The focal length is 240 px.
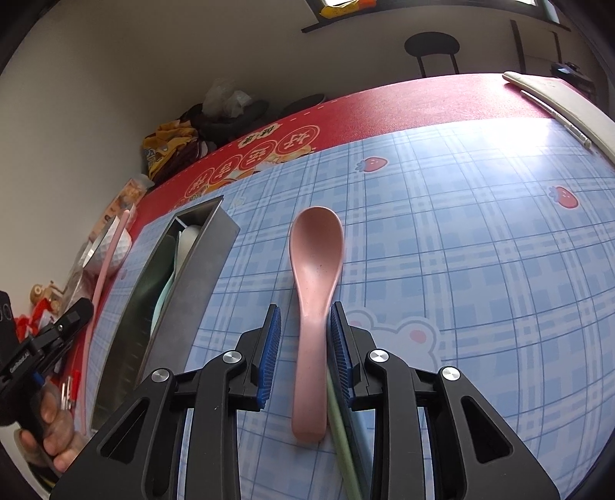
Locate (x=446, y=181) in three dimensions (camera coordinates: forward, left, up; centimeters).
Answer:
(15.4, -11.1, 5.8)

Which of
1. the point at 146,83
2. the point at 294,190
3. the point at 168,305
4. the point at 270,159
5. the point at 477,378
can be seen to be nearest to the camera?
the point at 477,378

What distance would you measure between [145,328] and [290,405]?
0.19 metres

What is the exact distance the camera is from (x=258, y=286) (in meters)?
0.18

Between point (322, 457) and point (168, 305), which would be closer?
point (322, 457)

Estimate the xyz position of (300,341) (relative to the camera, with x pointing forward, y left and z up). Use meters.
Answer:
(0.119, 0.001, -0.044)

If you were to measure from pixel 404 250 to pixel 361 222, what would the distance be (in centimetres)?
4.3

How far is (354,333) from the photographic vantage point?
9.2cm

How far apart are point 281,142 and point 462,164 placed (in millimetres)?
268

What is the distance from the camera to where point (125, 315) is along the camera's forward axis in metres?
0.19

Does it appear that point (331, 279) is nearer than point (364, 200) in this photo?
Yes

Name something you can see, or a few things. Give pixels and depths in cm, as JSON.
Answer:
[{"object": "box", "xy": [200, 269], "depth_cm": 18.8}, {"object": "green chopstick", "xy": [342, 435], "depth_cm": 9.2}, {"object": "pink chopstick", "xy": [104, 269], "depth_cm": 15.7}, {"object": "pink spoon", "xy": [315, 262], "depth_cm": 15.0}]

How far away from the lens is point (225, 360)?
0.248 feet

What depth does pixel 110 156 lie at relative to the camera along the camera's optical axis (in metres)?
0.67

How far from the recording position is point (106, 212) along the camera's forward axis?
57.9cm

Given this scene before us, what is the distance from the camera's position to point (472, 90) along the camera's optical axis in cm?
21.6

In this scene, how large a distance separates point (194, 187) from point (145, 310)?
0.924 ft

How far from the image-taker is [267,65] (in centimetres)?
83.3
